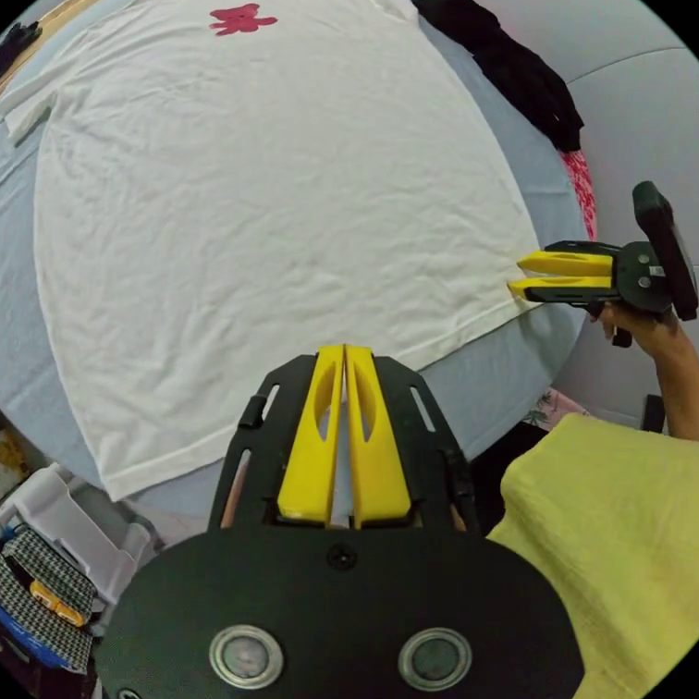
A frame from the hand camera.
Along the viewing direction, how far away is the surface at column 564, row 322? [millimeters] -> 381
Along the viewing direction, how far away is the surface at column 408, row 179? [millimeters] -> 258
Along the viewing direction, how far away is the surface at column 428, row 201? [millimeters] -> 268
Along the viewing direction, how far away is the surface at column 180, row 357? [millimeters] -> 202
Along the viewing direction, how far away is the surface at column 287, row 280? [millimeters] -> 228
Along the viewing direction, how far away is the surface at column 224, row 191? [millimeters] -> 201
